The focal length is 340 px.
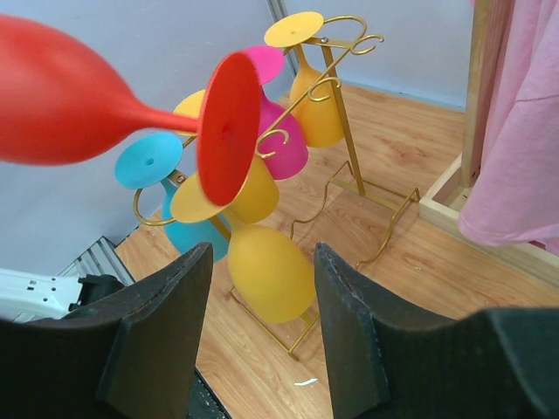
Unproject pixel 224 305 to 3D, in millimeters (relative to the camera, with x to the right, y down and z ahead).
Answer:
(-95, 178, 612)

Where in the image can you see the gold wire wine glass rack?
(349, 148)

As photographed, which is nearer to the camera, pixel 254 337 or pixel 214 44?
pixel 254 337

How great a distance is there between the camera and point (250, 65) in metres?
0.164

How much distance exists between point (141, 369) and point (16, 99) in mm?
147

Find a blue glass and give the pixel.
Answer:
(188, 230)

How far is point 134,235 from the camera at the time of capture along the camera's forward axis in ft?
2.689

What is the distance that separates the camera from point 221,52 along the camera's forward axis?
0.856 meters

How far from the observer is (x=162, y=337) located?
0.085 meters

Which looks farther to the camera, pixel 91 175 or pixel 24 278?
pixel 91 175

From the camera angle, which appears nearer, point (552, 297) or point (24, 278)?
point (552, 297)

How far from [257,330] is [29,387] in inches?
21.50

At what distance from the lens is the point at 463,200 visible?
0.568 meters

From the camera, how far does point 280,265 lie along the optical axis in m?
0.330

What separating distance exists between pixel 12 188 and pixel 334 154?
674mm

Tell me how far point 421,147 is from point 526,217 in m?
0.382

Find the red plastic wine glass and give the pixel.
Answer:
[71,97]

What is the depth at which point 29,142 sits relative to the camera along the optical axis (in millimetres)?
163

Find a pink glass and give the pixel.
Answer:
(284, 144)

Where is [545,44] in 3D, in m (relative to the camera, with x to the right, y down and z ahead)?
(0.177, -0.107, 0.222)

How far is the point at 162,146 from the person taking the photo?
1.150 feet
